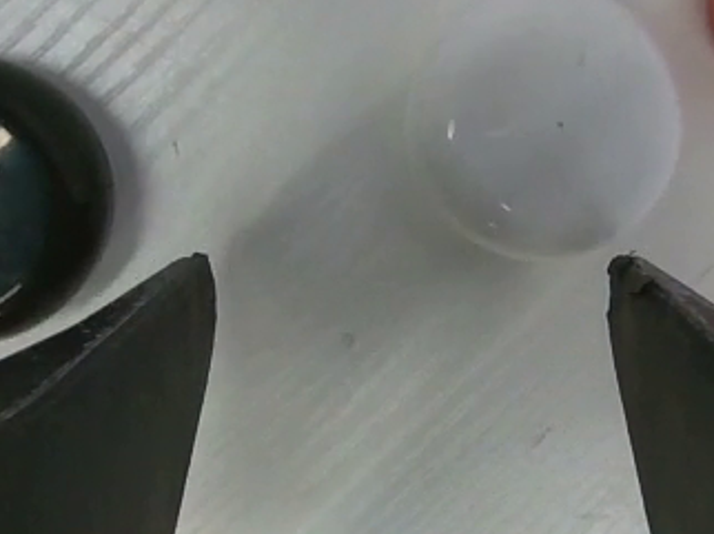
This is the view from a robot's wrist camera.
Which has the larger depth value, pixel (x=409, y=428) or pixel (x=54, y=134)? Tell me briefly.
Of pixel (x=409, y=428) and pixel (x=54, y=134), the one farther from the camera is pixel (x=409, y=428).
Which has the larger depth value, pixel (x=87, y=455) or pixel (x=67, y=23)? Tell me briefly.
Of pixel (x=87, y=455) and pixel (x=67, y=23), the one farther from the camera is pixel (x=67, y=23).
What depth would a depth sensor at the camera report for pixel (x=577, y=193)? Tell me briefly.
From where the picture was taken, pixel (x=577, y=193) is about 6 inches away.
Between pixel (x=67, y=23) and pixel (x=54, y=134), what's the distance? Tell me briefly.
The real-world distance between pixel (x=67, y=23) and pixel (x=54, y=134) is approximately 1 inch.
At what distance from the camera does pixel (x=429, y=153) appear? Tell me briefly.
Pixel (x=429, y=153) has a depth from the camera of 6 inches.
